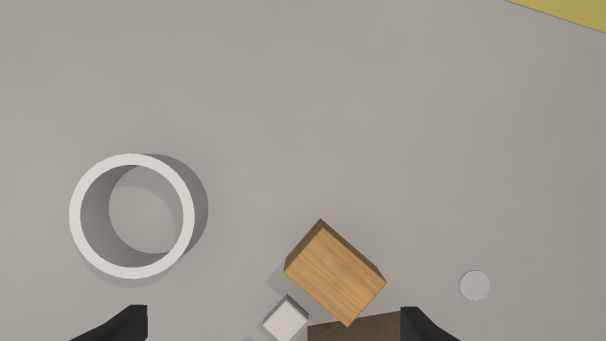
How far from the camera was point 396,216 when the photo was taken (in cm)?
37.3

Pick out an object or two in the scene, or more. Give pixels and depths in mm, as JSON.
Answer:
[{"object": "coin", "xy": [474, 285], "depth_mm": 373}, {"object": "block", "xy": [285, 319], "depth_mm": 356}]

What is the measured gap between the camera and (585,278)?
375 mm

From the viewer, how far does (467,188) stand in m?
0.372

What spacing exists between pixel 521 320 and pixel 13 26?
493 millimetres

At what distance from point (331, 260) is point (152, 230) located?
0.156 meters

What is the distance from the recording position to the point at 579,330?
1.234 ft

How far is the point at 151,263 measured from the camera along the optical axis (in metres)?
0.329

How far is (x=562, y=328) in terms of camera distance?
376 mm

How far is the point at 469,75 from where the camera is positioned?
14.54 inches

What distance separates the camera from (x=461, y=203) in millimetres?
373

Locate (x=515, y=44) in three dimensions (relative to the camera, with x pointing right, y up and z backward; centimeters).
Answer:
(17.7, 10.5, -36.9)

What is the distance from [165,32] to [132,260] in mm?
187

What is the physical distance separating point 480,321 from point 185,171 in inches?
10.86

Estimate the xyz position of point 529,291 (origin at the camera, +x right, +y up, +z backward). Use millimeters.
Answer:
(192, -102, -375)
